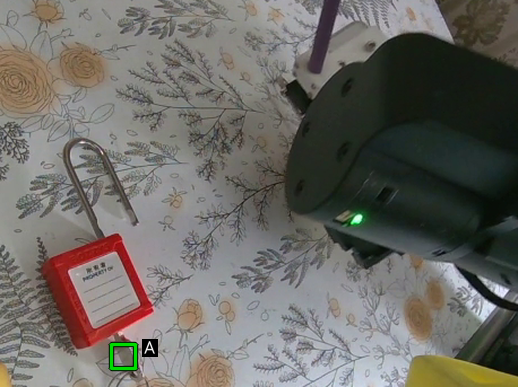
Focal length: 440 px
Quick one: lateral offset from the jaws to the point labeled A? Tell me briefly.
Maybe 1.6in left.

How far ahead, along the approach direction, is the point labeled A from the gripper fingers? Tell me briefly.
The point labeled A: 4.0in.

